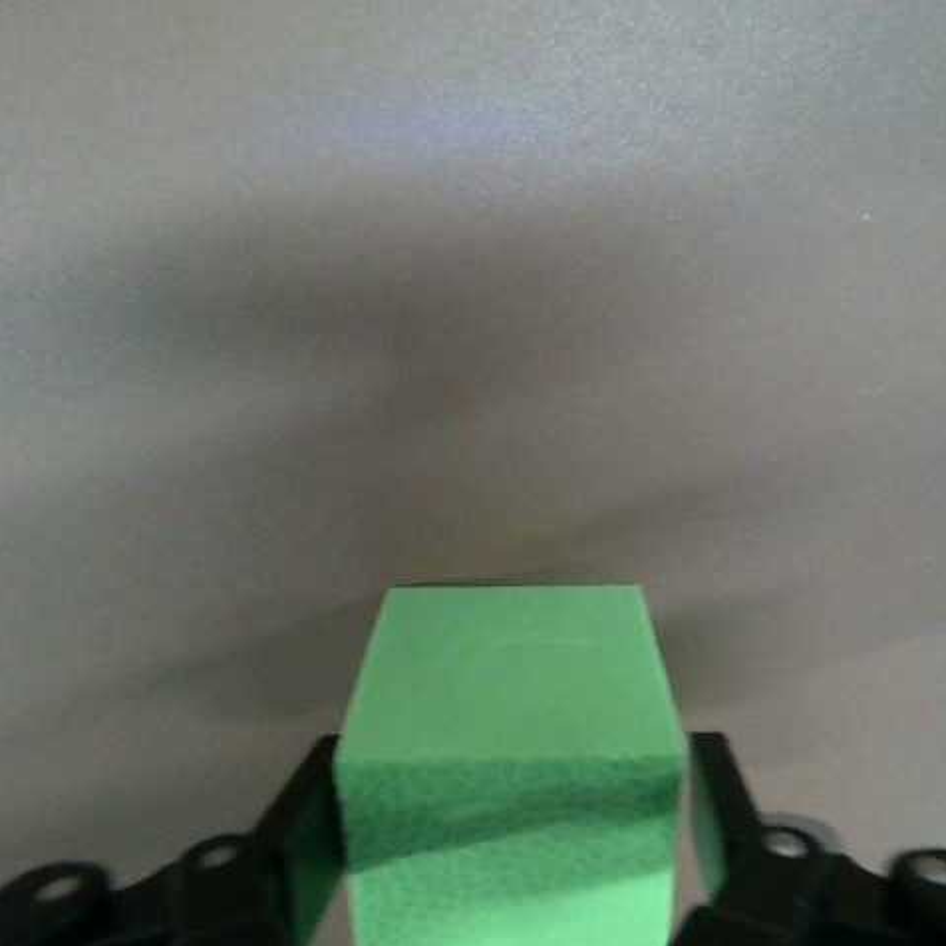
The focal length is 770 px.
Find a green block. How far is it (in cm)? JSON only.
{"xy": [511, 764], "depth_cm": 12.4}
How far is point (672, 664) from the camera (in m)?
0.194
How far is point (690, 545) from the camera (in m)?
0.182
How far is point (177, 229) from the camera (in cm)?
14.9
